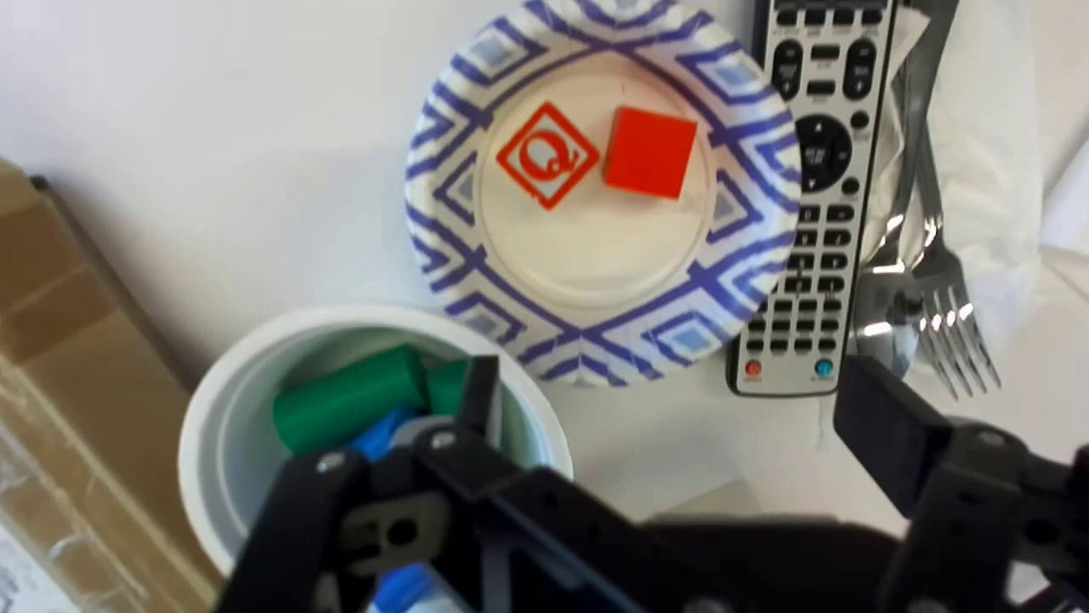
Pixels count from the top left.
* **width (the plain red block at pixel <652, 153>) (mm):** 32
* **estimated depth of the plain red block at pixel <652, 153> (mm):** 246
